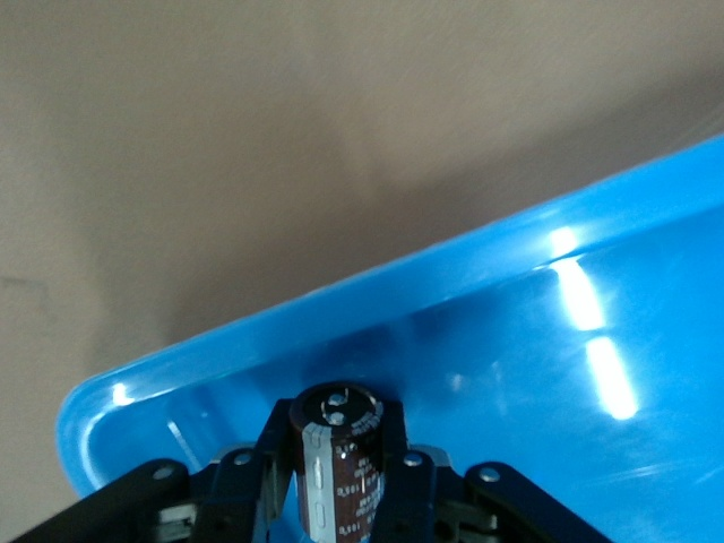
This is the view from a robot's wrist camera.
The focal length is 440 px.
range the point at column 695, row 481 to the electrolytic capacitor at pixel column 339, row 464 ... 121 millimetres
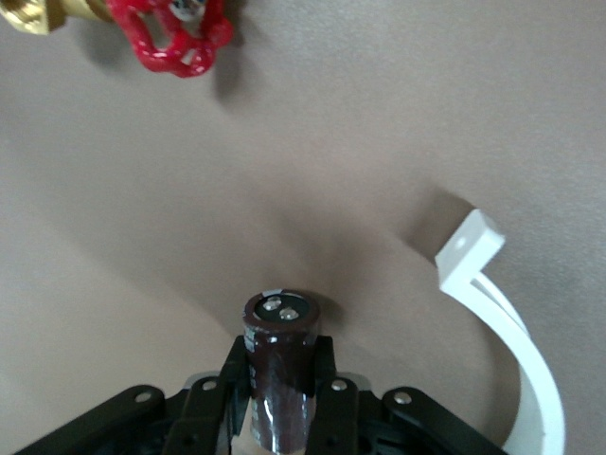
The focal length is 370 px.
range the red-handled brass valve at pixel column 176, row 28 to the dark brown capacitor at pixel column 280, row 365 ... 116 millimetres
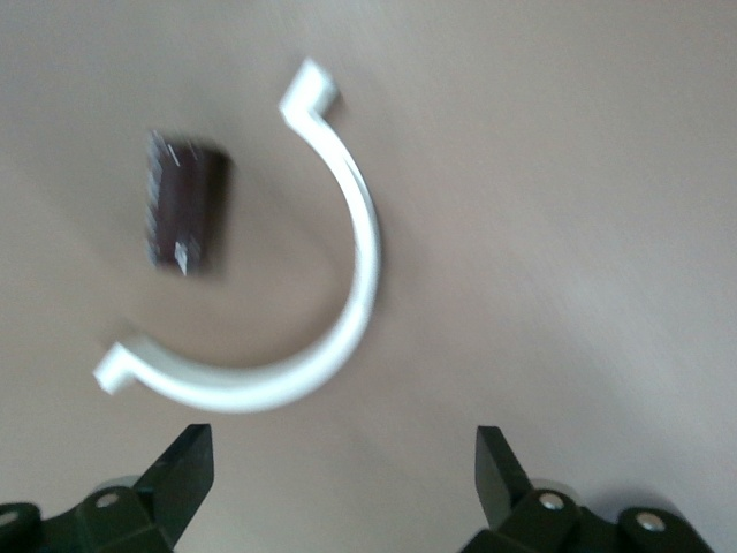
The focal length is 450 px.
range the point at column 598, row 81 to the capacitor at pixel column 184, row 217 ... 200 millimetres
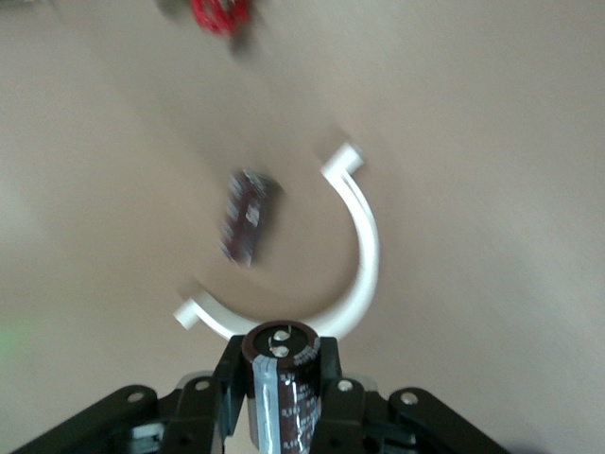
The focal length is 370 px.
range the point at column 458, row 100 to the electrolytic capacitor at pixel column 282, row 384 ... 198 millimetres
